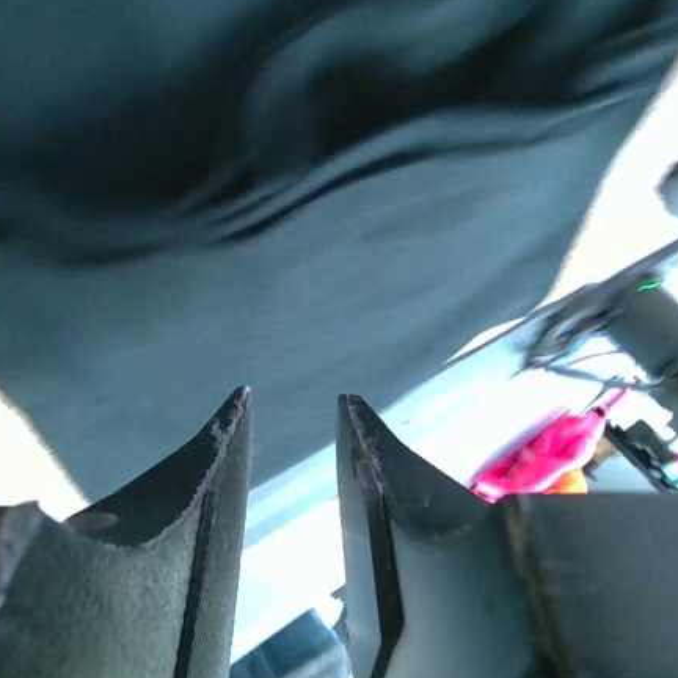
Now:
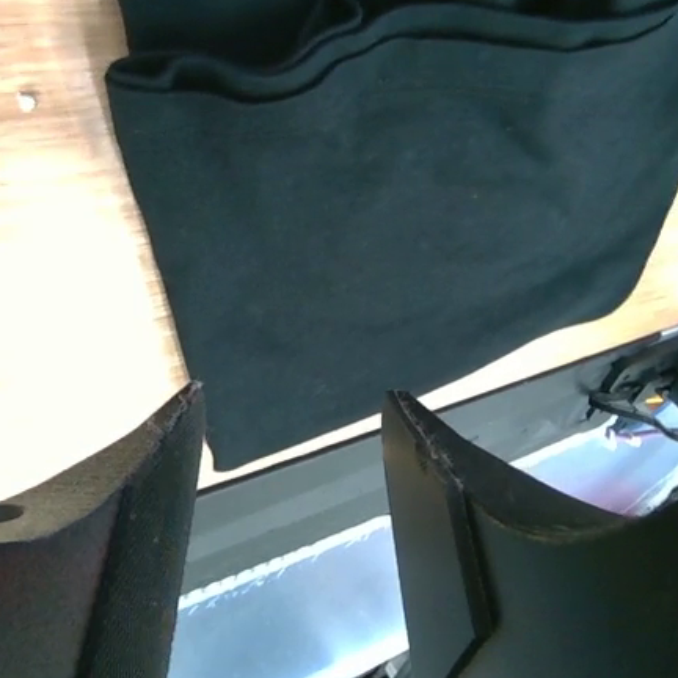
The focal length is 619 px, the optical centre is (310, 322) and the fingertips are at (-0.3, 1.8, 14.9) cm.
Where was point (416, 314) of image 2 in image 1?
[339, 362]
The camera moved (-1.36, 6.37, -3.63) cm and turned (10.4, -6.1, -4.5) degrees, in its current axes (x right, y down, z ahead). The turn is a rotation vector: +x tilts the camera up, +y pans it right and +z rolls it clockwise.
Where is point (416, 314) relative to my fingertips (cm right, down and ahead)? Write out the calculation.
Match in image 1: (339, 362)
Lens distortion: small
Corrected for the turn = (339, 362) rotated by (-10.4, 6.1, 4.5) degrees = (400, 483)
Shift in y = 483 − 314 = 169 px
Pixels from centre = 483 − 322 = 161 px
Depth = (focal length × move down − pixels from centre × move ahead) ÷ shift = (619 × 6.37 − 161 × (-3.63)) ÷ 169 = (3943.03 − (-584.43)) ÷ 169 = 4527.46 ÷ 169 = 26.8 cm
Right of the camera = (x − centre x) × depth ÷ focal length = (416 − 310) × 26.8 ÷ 619 = 4.6 cm
Down from the camera = (y − centre y) × depth ÷ focal length = (314 − 322) × 26.8 ÷ 619 = -0.3 cm
Offset = (right, down, depth) − fingertips = (4.6, -0.3, 26.8) − (-0.3, 1.8, 14.9) = (4.9, -2.1, 11.9) cm
Between the fingers? no
